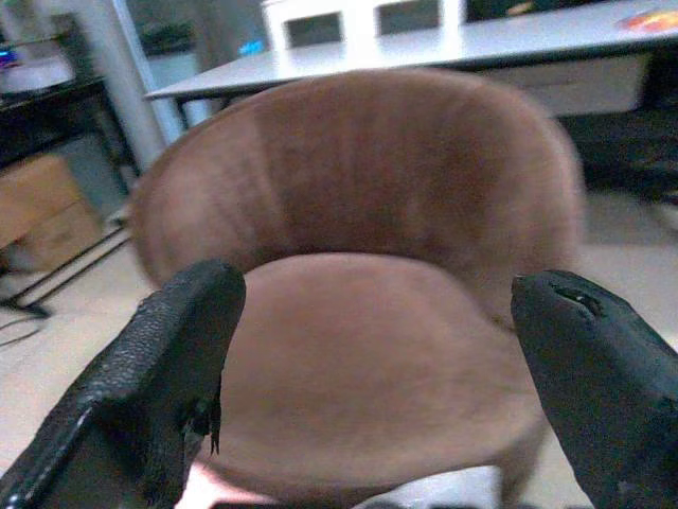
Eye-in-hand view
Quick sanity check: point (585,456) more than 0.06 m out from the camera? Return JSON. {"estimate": true}
